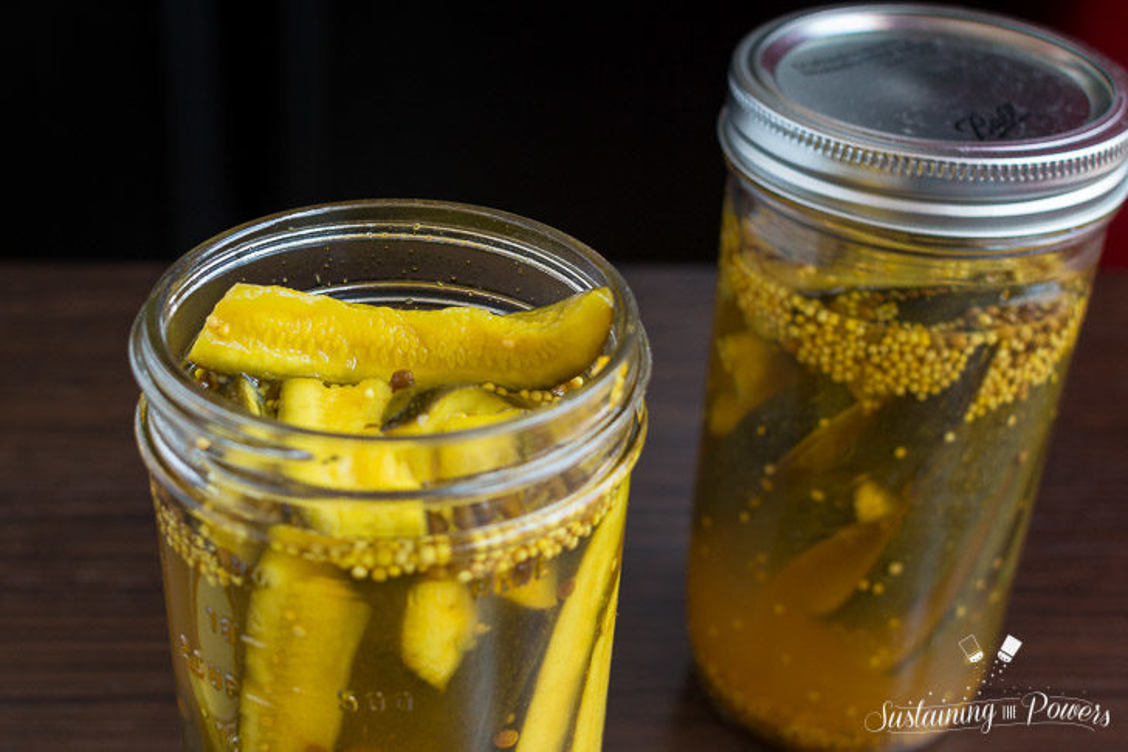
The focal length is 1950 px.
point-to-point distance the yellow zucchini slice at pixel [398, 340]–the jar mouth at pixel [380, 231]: 1.2 inches.
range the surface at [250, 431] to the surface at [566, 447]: 1.9 inches.
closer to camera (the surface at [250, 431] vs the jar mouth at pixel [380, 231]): The surface at [250, 431].
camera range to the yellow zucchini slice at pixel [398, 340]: 12.6 inches.
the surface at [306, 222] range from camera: 13.3 inches.
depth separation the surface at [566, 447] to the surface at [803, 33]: 4.7 inches.
